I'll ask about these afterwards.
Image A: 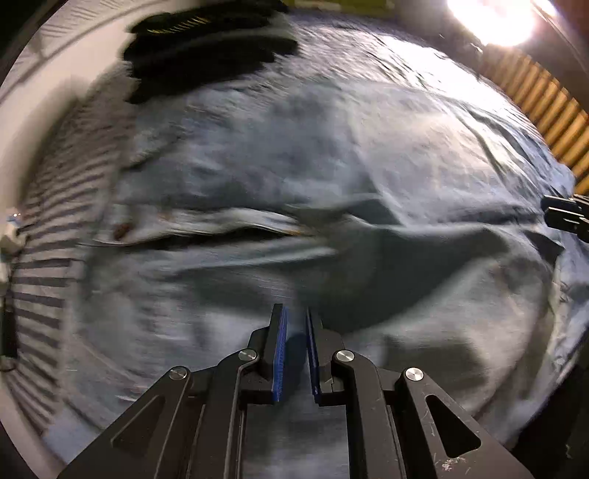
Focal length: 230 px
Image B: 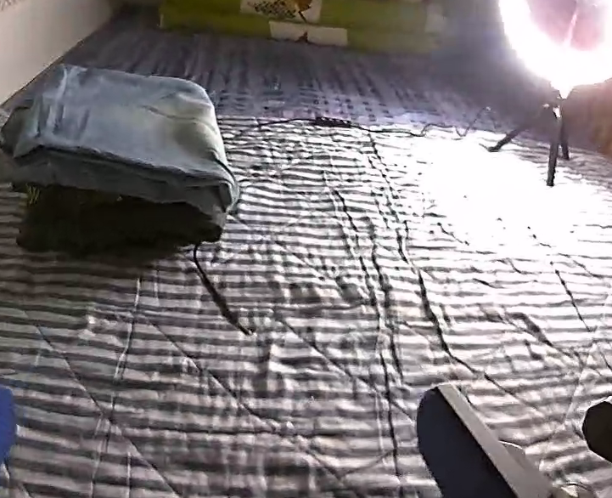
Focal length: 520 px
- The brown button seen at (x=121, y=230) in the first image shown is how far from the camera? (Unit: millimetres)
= 146
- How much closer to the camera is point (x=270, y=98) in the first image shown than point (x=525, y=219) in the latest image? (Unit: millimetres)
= 575
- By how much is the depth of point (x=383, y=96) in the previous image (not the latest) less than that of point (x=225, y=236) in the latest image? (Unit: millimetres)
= 425
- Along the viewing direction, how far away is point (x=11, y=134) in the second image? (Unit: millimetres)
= 531
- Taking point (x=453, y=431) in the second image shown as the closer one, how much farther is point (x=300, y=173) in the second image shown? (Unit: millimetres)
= 708
